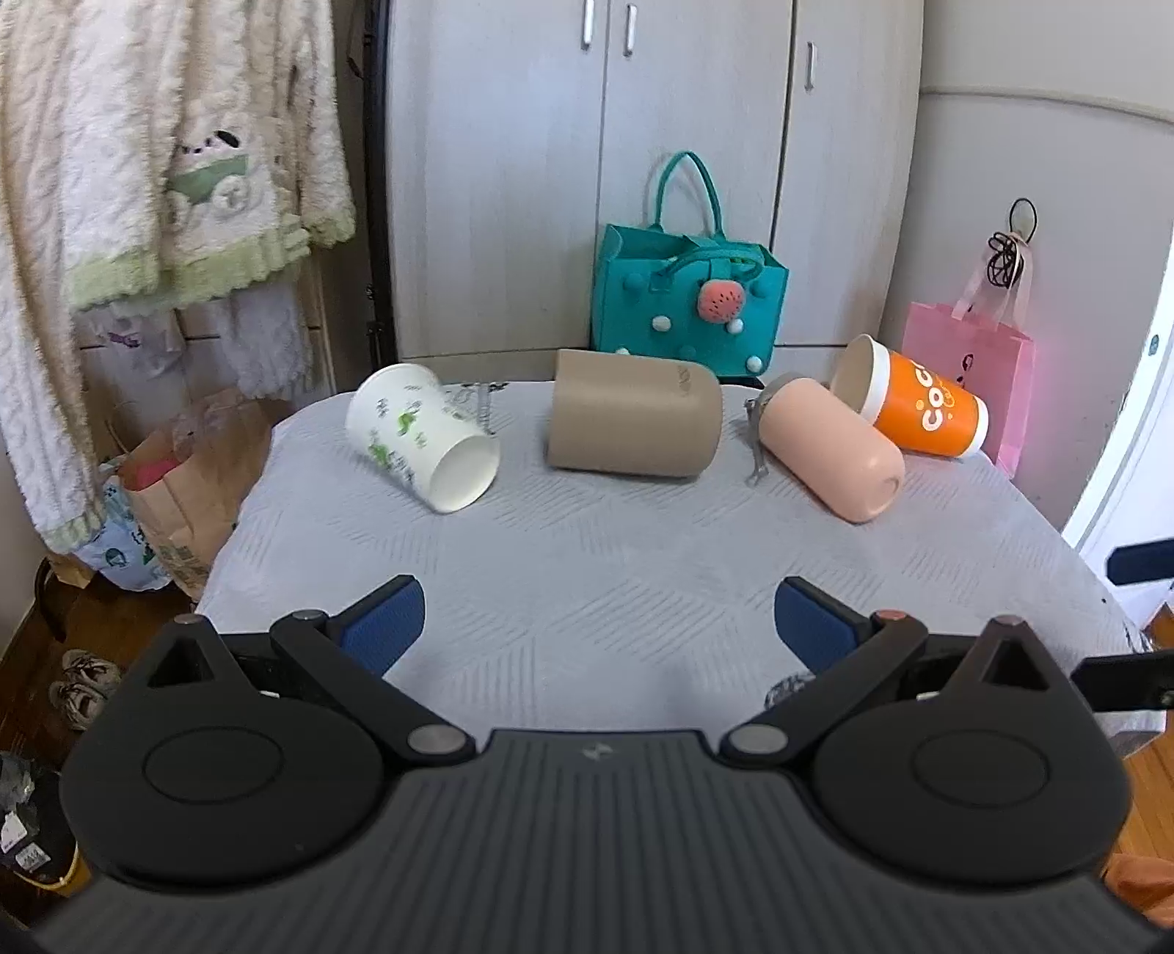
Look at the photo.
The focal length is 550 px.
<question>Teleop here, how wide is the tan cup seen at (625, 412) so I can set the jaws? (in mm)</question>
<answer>Around 72 mm</answer>
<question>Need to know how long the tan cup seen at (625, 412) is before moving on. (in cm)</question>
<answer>Around 10 cm</answer>
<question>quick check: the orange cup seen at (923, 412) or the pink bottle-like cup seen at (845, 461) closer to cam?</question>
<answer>The pink bottle-like cup</answer>
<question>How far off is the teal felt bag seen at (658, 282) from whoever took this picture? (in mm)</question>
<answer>Around 758 mm</answer>
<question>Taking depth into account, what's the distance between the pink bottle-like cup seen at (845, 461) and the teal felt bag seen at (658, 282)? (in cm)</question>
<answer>Around 51 cm</answer>
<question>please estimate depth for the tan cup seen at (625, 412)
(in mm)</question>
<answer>Around 316 mm</answer>
